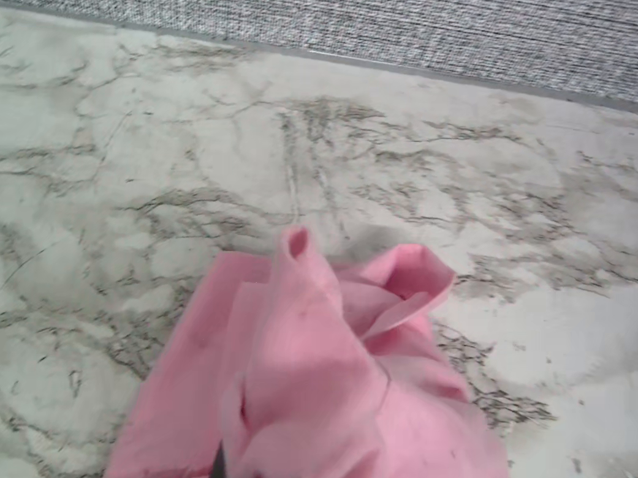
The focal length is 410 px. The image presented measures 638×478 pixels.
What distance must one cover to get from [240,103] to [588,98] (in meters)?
0.392

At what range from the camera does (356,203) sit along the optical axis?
37.7 centimetres

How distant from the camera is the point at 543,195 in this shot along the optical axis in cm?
43.0

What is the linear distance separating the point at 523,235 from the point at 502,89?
0.176 m

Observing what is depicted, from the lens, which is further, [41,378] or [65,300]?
[65,300]

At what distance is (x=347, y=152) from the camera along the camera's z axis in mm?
400

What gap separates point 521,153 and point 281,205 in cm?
25.5

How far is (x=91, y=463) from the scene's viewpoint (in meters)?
0.243

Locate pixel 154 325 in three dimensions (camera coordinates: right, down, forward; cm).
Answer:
(-12.1, 6.0, 28.7)

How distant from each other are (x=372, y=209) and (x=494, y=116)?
0.189 meters

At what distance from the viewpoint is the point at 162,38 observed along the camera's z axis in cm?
41.2

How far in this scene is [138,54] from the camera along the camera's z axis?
15.59 inches

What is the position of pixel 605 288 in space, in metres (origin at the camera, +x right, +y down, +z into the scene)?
(0.236, 0.037, 0.398)

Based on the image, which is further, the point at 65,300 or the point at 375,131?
the point at 375,131

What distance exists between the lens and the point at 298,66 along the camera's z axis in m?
0.438

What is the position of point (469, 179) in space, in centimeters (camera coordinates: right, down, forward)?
(13.8, -5.5, 42.0)

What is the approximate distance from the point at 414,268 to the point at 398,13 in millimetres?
281

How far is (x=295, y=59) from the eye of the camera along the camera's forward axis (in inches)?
17.39

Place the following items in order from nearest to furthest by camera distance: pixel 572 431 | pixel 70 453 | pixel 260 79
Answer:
pixel 70 453, pixel 572 431, pixel 260 79

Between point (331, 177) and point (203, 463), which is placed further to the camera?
point (331, 177)

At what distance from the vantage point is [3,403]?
242 millimetres

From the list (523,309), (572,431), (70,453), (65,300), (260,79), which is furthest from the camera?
(260,79)

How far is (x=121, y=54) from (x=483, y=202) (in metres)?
0.381
